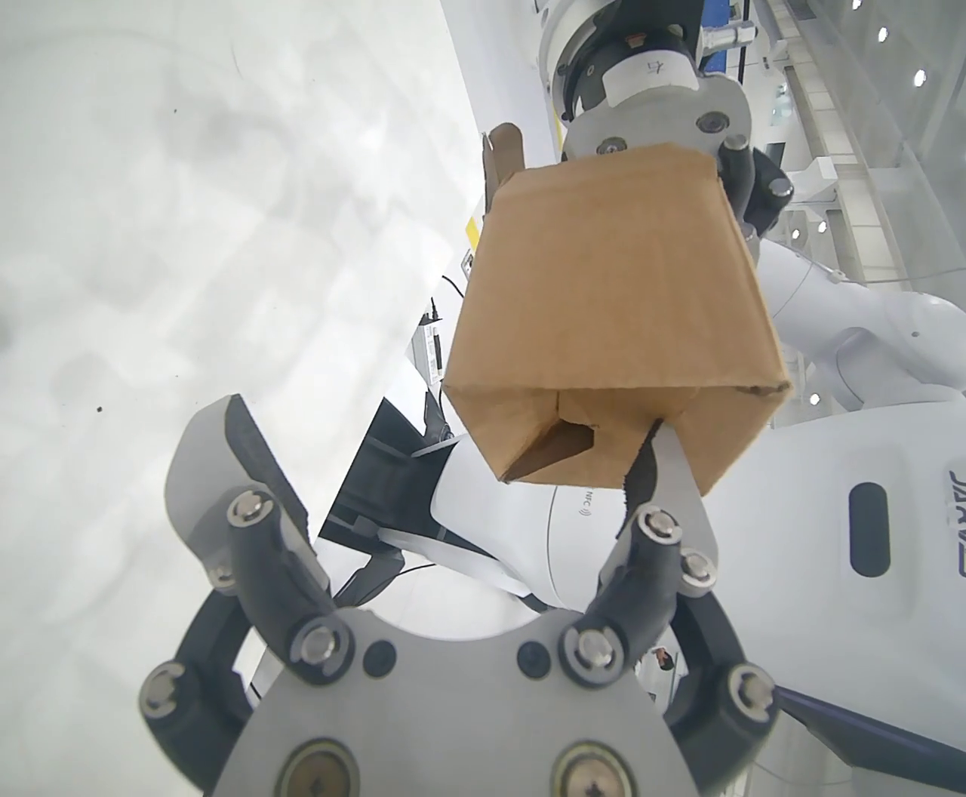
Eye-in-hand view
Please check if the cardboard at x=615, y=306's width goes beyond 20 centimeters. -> Nope.
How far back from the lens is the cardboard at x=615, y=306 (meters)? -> 0.094 meters.
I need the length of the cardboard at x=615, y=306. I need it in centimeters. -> 12.7 centimeters.
